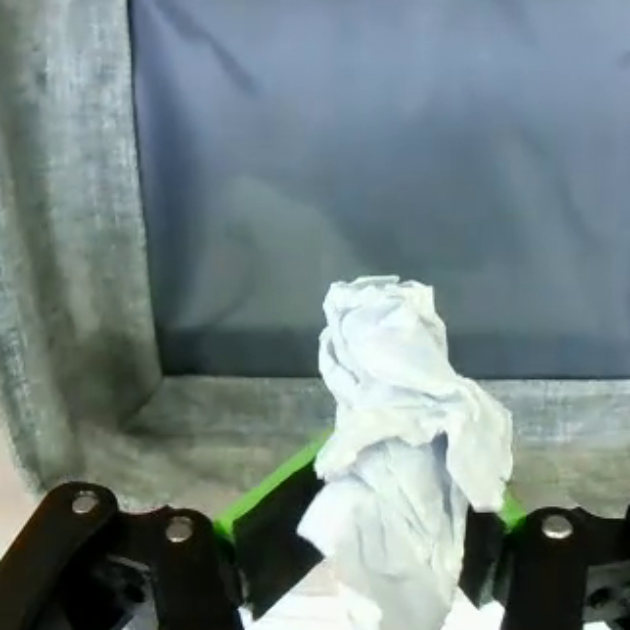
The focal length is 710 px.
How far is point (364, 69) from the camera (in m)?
0.245
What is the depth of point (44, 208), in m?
0.247
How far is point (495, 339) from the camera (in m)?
0.278
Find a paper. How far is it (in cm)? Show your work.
Pixel: (419, 449)
Edges: (318, 470), (503, 491)
Size in the image = sqrt((503 - 318)^2 + (491 - 470)^2) = 186 px
Physical size ≈ 3.1 cm
Depth = focal length * physical size / size in the image = 710 * 3.1 / 186 = 11.8 cm
